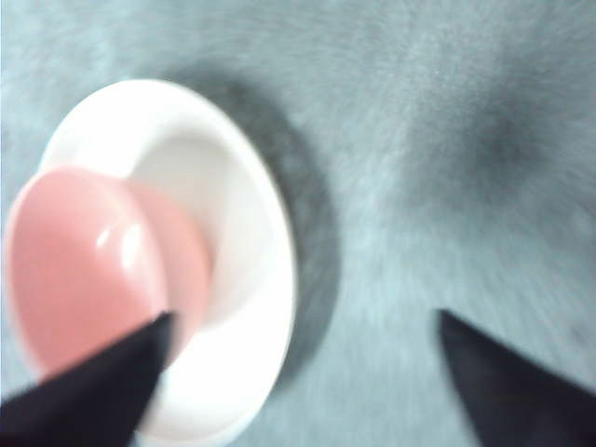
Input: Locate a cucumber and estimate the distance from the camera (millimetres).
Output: not visible
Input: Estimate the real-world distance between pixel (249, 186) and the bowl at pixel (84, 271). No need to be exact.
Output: about 123mm
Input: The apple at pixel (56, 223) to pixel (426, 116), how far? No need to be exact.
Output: not in frame
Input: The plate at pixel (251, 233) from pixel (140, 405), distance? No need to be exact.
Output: about 114mm
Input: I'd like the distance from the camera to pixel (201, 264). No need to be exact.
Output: about 215mm
